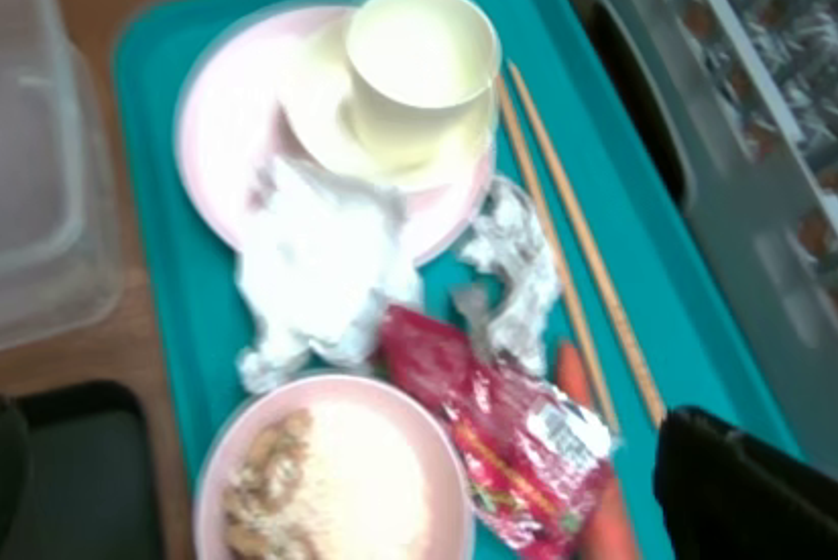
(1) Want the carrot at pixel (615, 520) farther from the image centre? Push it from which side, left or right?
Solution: left
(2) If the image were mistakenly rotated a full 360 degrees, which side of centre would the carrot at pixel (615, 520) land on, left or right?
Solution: right
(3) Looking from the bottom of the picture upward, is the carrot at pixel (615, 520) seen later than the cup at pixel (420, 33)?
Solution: no
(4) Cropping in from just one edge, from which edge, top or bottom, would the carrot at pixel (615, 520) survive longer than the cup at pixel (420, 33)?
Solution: top
